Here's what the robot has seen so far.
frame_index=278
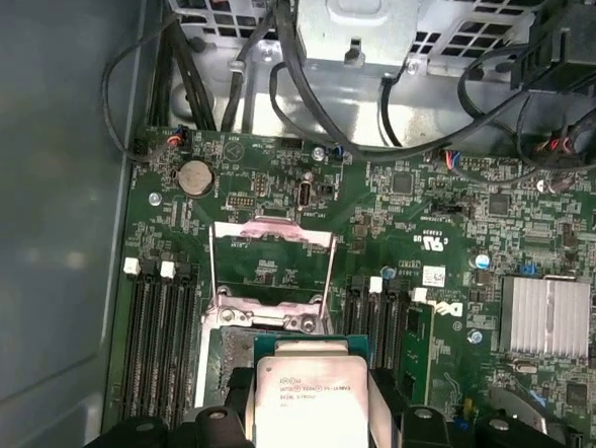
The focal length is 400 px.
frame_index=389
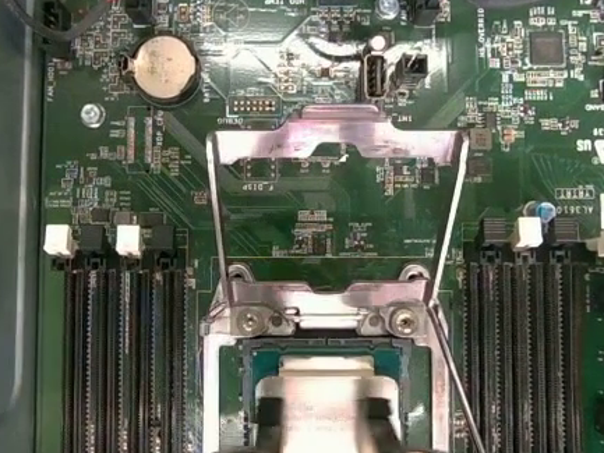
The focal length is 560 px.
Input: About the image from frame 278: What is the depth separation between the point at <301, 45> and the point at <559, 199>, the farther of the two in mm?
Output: roughly 78 millimeters
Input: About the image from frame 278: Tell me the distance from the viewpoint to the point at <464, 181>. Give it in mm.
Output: roughly 242 millimeters
